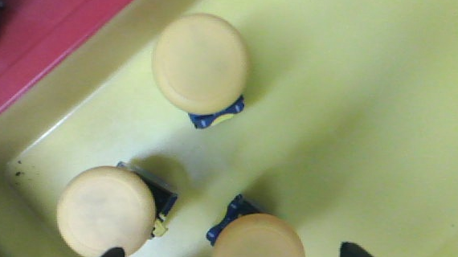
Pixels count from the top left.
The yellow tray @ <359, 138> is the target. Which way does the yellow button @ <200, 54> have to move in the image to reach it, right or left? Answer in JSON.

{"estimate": "right"}

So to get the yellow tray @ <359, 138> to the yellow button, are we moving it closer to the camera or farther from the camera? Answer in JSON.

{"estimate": "closer"}

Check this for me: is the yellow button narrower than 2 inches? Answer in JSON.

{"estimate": true}

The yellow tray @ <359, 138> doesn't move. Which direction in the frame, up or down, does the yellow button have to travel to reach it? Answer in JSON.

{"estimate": "down"}

